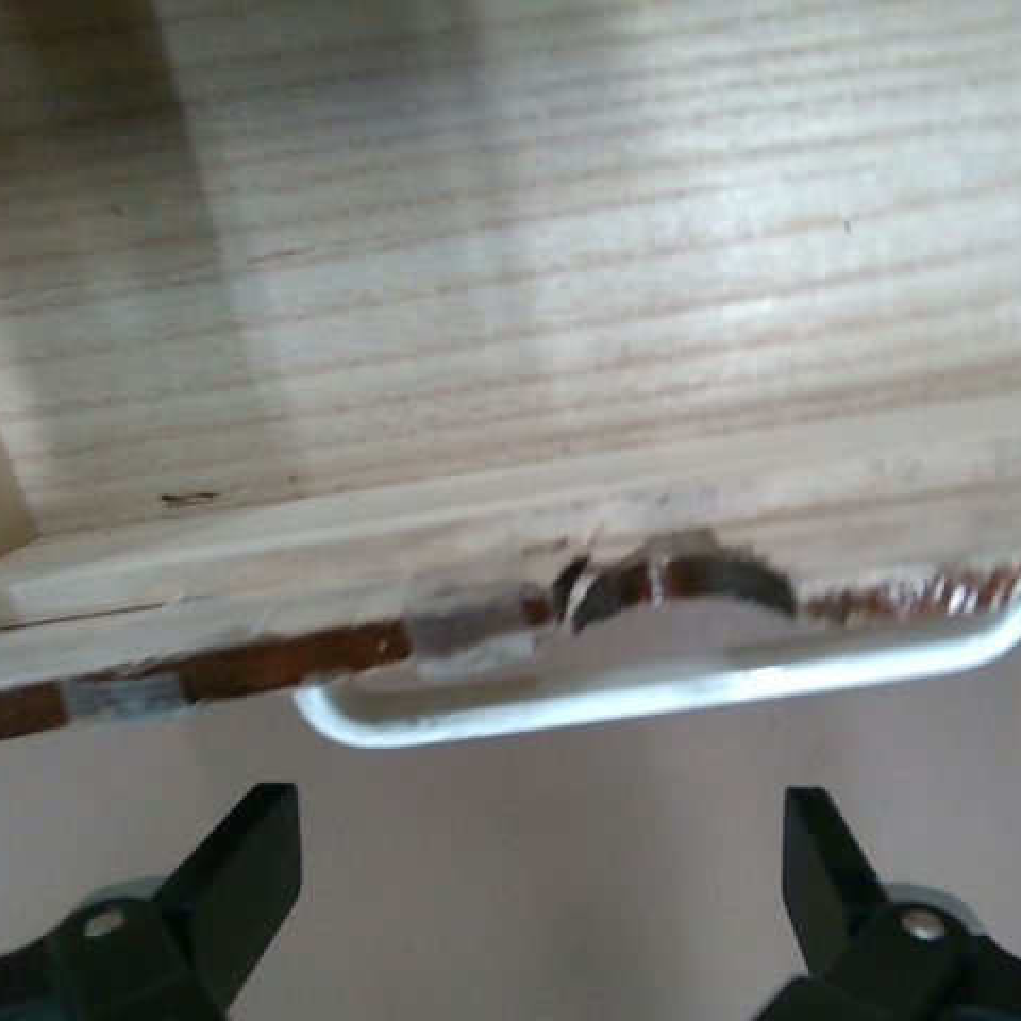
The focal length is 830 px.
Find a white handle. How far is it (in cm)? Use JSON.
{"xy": [347, 713], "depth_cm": 18.7}
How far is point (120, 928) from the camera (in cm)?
10.6
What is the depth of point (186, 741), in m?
0.341
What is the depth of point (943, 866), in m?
0.361
